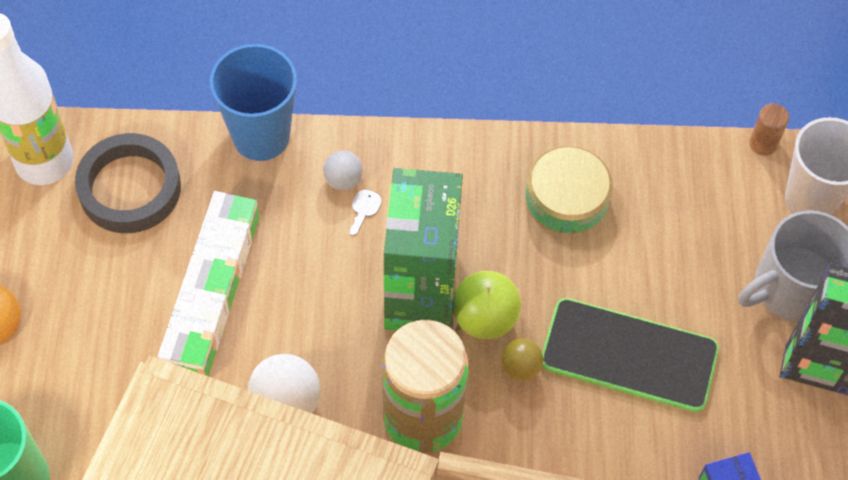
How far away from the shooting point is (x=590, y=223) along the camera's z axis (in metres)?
1.560

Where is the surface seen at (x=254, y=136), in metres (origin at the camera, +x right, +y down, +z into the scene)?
(-0.167, -0.102, 1.549)

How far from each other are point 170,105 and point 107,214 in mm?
938

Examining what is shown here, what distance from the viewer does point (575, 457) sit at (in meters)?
1.463

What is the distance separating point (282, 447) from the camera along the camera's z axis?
4.068 feet

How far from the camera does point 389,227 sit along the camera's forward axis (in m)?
1.389

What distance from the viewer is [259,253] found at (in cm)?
155.6

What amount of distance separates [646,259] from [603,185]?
3.35 inches

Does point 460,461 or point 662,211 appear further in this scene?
point 662,211

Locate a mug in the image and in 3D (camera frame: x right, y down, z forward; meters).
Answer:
(801, 258), at (0.374, 0.018, 1.559)

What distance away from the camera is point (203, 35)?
8.280 feet

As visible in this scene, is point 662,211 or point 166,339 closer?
point 166,339

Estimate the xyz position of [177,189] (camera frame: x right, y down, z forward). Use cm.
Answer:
(-24.6, -5.0, 156.9)

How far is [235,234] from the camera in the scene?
1.522m

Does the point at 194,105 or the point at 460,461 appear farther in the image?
the point at 194,105

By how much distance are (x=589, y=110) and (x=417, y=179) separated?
1.101 m

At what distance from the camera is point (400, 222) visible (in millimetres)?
1391

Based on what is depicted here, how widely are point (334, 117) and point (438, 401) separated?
1.314 ft
